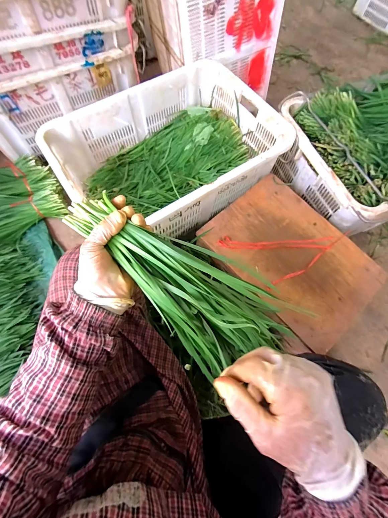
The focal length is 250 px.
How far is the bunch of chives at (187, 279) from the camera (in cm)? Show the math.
Opposite edges: (103, 191), (248, 352)
Real span: about 28.6 cm
Apparent span = sqrt((248 - 103)^2 + (352 - 191)^2) = 217 px
Distance from the camera = focal length * real span / apparent span = 250 * 28.6 / 217 = 32.9 cm
